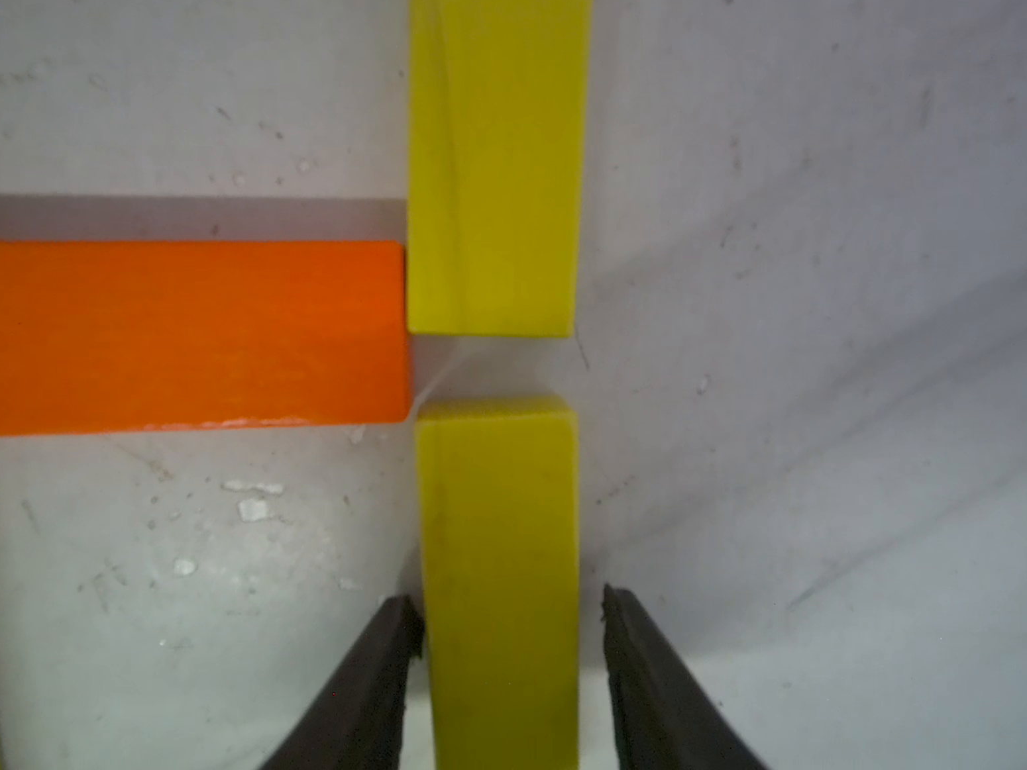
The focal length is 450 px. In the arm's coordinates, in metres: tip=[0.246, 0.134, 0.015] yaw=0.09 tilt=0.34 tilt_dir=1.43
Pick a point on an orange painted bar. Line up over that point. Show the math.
Orange painted bar: at (137, 334)
Going straight down, the gripper lands at: (508, 621)
Offset right in the picture ≈ -0.060 m
Offset up in the picture ≈ 0.059 m
Picture right, in the arm's axes = (cos(yaw), sin(yaw)) = (cos(0.09), sin(0.09)) = (0.996, 0.090)
Picture up, in the arm's axes = (-sin(yaw), cos(yaw)) = (-0.090, 0.996)
Move = offset right · picture right + offset up · picture up = -0.060 · (0.996, 0.090) + 0.059 · (-0.090, 0.996) = (-0.065, 0.053) m
Target = tip + move = (0.246, 0.134) + (-0.065, 0.053) = (0.181, 0.187) m
Distance to move = √((-0.065)² + 0.053²) = 0.084 m
Lined up to begin with (within 0.02 m)? 0.084 ≥ 0.02, so no
